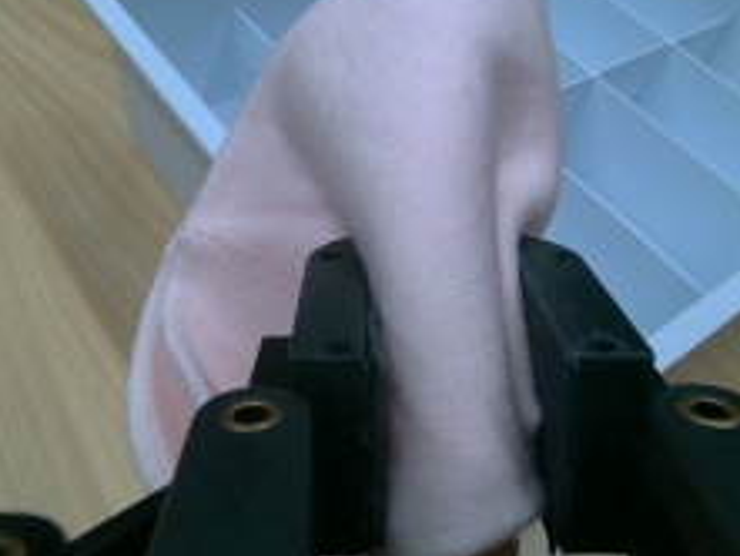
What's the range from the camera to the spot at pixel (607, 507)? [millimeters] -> About 77 millimeters
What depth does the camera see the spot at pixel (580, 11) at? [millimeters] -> About 373 millimeters
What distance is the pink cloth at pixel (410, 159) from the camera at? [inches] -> About 3.4 inches
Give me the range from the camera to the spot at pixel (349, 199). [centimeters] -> About 9.4 centimeters
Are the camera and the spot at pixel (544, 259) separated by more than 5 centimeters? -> Yes
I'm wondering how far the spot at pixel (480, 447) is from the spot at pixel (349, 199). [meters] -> About 0.035 meters
